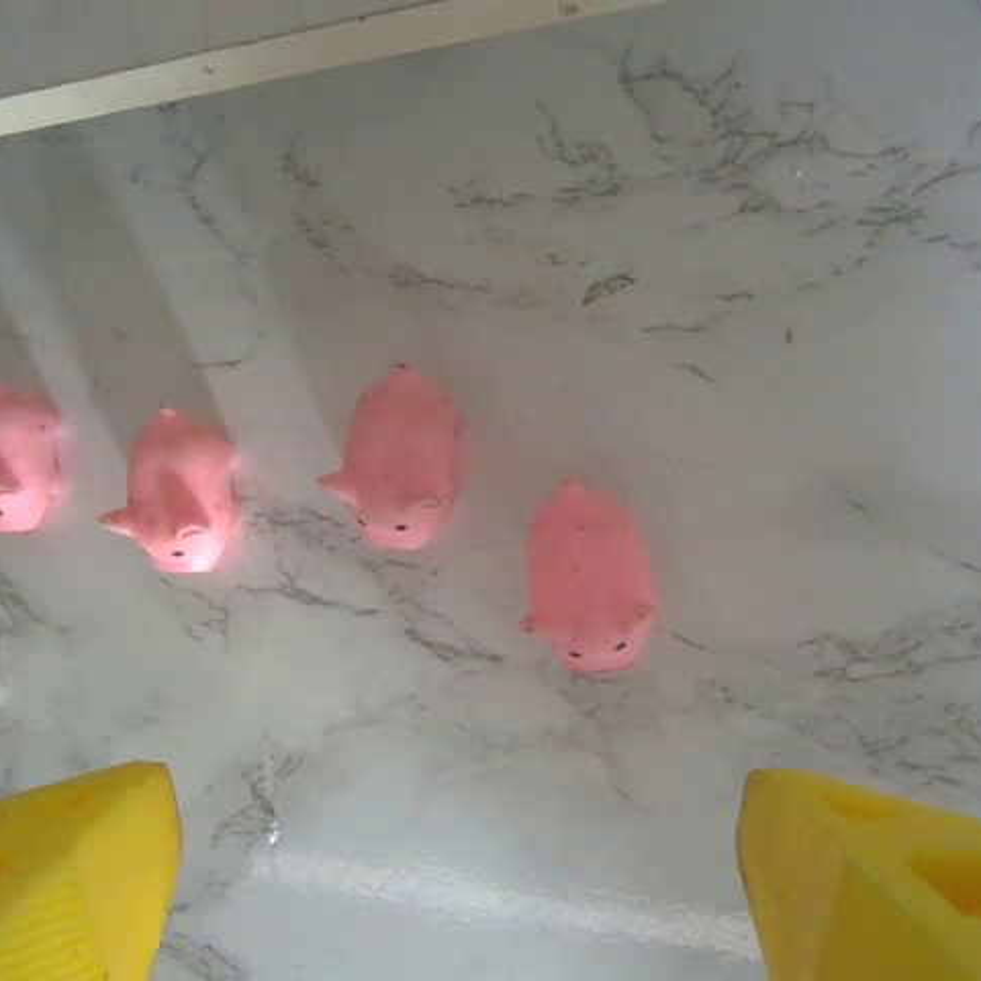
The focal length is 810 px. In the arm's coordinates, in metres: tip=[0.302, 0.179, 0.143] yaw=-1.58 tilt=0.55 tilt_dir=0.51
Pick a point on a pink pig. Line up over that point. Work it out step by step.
Pink pig: pixel (587, 563)
Where the gripper would land: (588, 662)
Gap right in the picture ≈ 0.001 m
Gap up in the picture ≈ 0.025 m
Picture right, in the arm's axes = (cos(yaw), sin(yaw)) = (cos(-1.58), sin(-1.58)) = (-0.009, -1.000)
Picture up, in the arm's axes = (-sin(yaw), cos(yaw)) = (1.000, -0.009)
Move = gap right * picture right + gap up * picture up = 0.001 * (-0.009, -1.000) + 0.025 * (1.000, -0.009) = (0.025, -0.001) m
Goal = tip + move = (0.302, 0.179) + (0.025, -0.001) = (0.327, 0.178) m
Distance to move = sqrt(0.025^2 + (-0.001)^2) = 0.025 m
Lined up before the move (within 0.02 m)? 0.025 >= 0.02, so no
